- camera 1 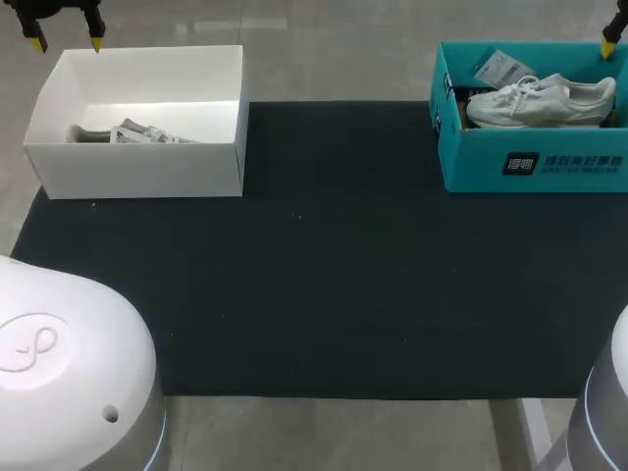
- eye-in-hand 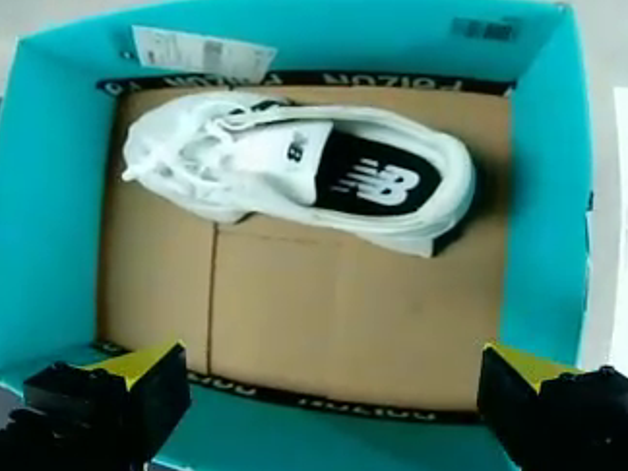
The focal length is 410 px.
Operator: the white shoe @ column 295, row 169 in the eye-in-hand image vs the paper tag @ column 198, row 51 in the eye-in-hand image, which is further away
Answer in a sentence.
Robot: Of the pair the white shoe @ column 295, row 169 in the eye-in-hand image and the paper tag @ column 198, row 51 in the eye-in-hand image, the one farther out is the paper tag.
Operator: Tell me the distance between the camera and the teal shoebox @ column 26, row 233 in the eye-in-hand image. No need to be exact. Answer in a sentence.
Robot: The depth of the teal shoebox @ column 26, row 233 in the eye-in-hand image is 276 millimetres.
